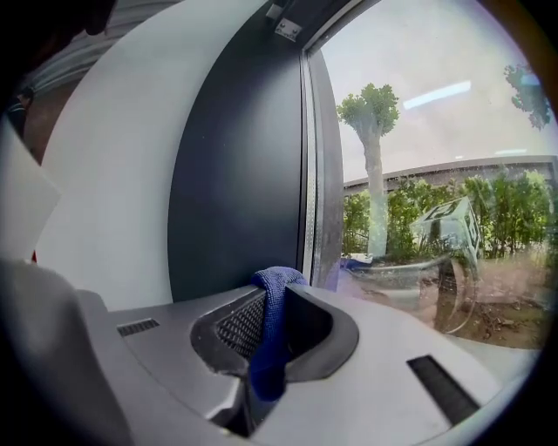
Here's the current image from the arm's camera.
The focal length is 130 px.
In terms of distance from the camera, by what margin does point <253, 246> exceed point <296, 297> in inches? Answer in JSON. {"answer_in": 1.0}
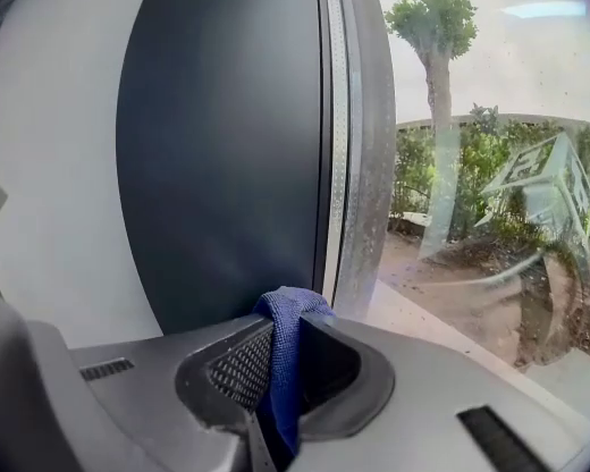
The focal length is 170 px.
In terms of distance from the camera, by what margin does point <278, 268> exceed the cloth at pixel <285, 335> in inches? Answer in JSON. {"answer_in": 0.9}
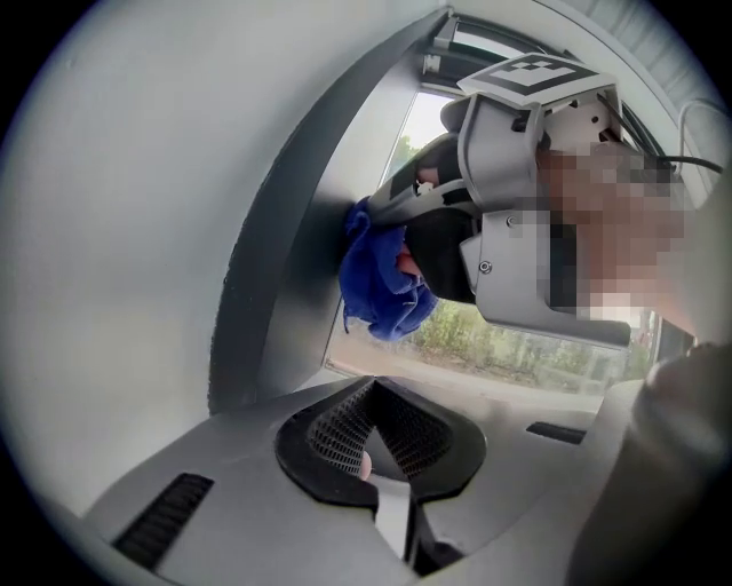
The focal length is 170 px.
In terms of distance from the camera, by what margin does point <460, 256> exceed point <514, 298> in inches? Answer in JSON. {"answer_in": 1.5}
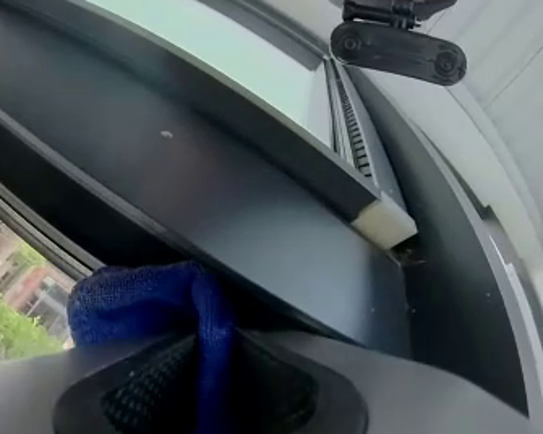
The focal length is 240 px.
In terms of distance from the camera, by what margin does point <373, 212> exceed point <106, 138> in inches? Answer in JSON. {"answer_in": 2.4}
